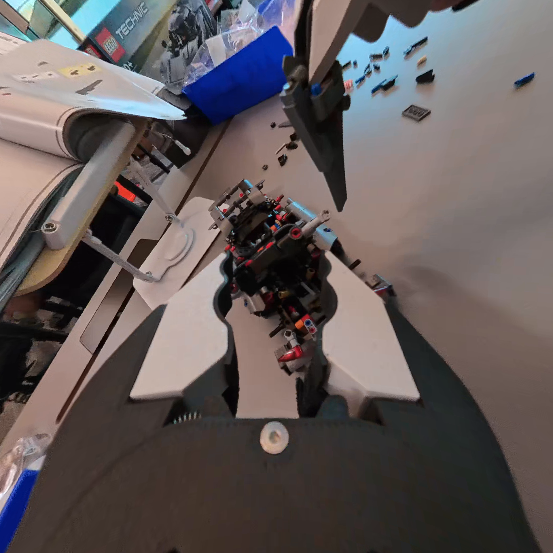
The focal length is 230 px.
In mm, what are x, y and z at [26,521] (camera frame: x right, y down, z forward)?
(-45, 44, 42)

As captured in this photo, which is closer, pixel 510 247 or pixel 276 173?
pixel 510 247

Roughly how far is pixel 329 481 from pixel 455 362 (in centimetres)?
17.9

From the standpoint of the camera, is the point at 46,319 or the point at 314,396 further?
the point at 46,319

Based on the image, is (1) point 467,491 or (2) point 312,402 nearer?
(1) point 467,491

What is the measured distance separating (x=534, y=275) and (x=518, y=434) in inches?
4.30

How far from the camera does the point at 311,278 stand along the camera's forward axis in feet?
0.633

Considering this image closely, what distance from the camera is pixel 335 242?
0.772 feet

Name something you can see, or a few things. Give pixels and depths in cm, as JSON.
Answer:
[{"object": "dark grey panel", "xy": [317, 128], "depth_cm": 12.9}]

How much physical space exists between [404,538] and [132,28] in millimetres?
769

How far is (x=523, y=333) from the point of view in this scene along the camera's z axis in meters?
0.160

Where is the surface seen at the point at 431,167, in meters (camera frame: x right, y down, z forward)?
(0.167, -0.117, 0.250)

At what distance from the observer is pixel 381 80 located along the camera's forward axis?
1.168 ft

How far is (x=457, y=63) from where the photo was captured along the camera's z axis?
293 millimetres

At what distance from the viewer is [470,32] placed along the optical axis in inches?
11.99

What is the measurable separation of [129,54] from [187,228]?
382mm

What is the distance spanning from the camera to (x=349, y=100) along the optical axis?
0.130 meters

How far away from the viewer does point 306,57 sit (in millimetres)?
112
